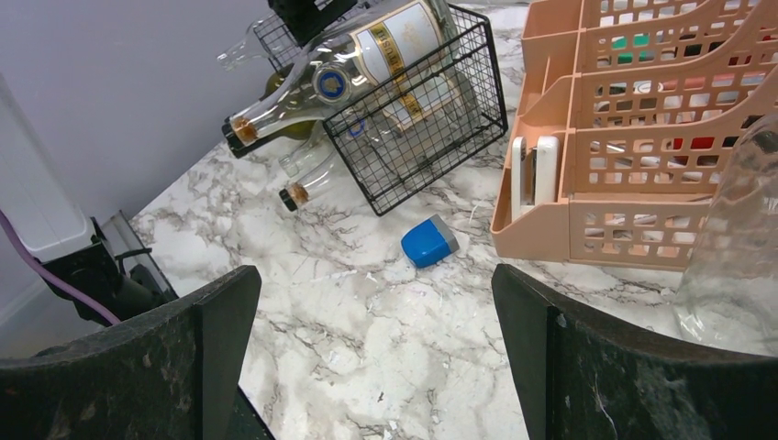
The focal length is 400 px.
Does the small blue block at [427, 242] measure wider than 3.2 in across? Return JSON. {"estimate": false}
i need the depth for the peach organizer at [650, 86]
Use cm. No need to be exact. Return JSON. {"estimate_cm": 39}
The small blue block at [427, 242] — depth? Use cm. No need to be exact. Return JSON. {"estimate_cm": 41}
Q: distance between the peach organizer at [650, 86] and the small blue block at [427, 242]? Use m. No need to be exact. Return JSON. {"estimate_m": 0.27}
